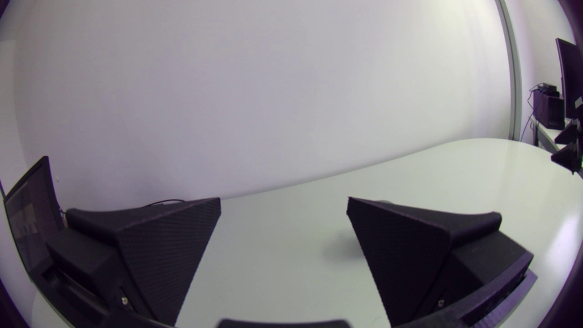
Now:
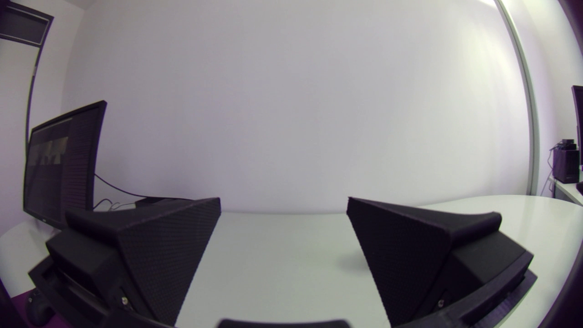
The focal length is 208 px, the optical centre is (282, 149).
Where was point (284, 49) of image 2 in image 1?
[222, 14]
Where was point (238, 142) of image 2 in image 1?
[198, 130]
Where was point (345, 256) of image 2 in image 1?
[336, 239]
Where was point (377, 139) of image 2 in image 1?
[348, 93]
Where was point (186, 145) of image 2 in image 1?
[147, 147]
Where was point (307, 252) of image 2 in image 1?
[296, 240]
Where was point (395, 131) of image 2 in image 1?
[366, 81]
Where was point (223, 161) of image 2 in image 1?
[189, 153]
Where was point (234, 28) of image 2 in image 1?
[161, 6]
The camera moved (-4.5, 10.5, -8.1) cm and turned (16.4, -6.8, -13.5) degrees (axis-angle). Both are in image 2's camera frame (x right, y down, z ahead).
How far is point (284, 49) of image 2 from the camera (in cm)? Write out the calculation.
In image 1: (222, 14)
Lens distortion: too large to triangulate
Depth by eye ≈ 77.3 cm
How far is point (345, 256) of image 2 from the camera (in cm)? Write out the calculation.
In image 1: (336, 239)
Lens distortion: too large to triangulate
Depth by eye ≈ 44.1 cm
